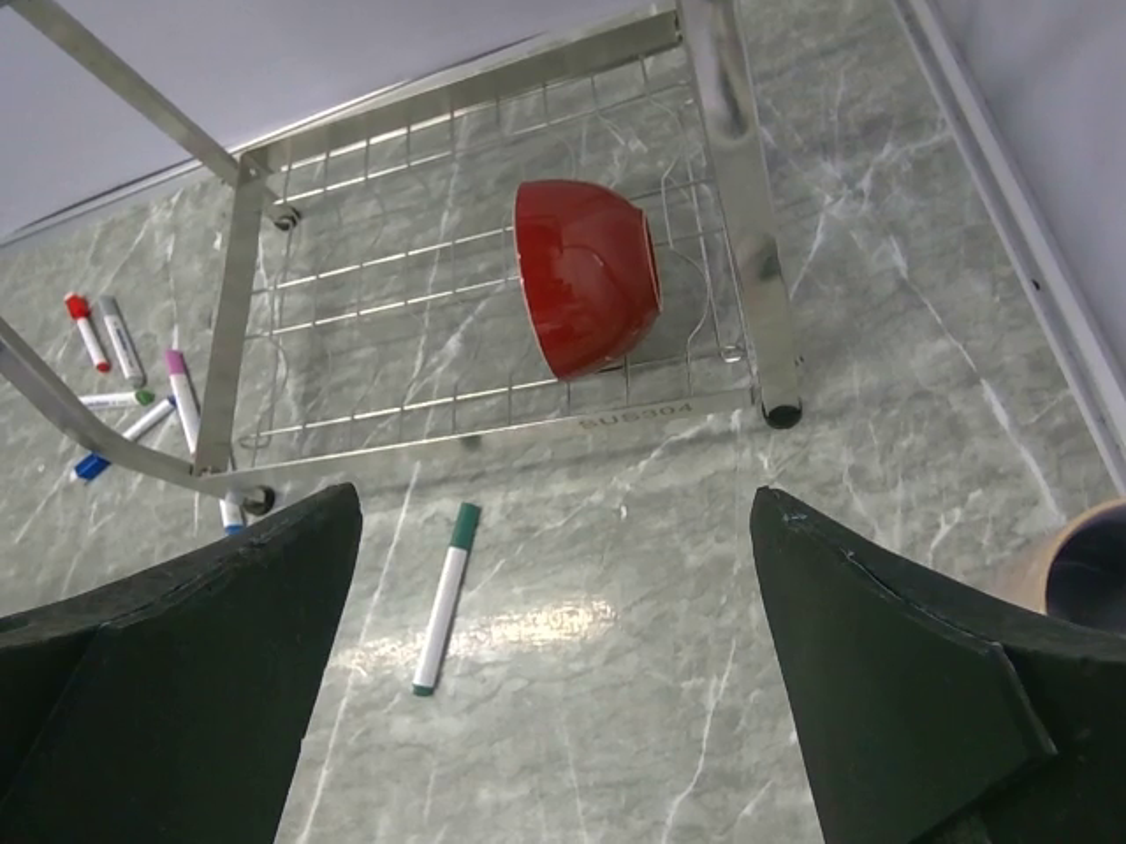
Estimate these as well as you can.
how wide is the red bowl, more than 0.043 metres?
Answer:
yes
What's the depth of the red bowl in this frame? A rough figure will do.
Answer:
0.35 metres
